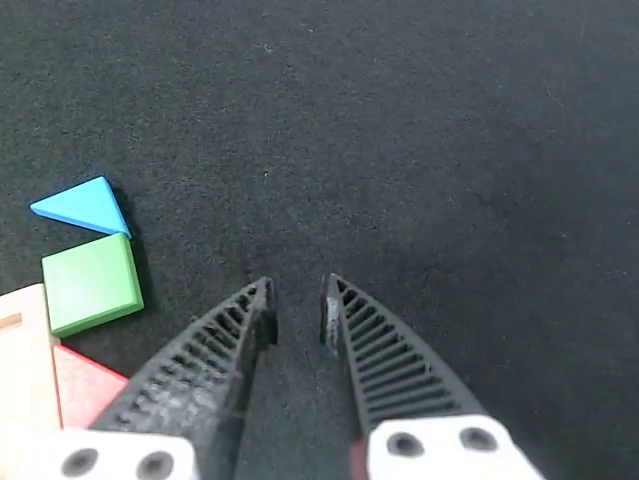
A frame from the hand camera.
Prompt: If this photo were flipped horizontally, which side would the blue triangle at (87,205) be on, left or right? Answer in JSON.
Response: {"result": "right"}

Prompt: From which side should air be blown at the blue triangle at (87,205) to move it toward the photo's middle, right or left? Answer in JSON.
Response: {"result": "left"}

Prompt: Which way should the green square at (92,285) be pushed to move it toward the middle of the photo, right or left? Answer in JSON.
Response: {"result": "right"}

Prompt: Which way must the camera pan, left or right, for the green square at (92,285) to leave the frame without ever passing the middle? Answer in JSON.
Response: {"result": "right"}

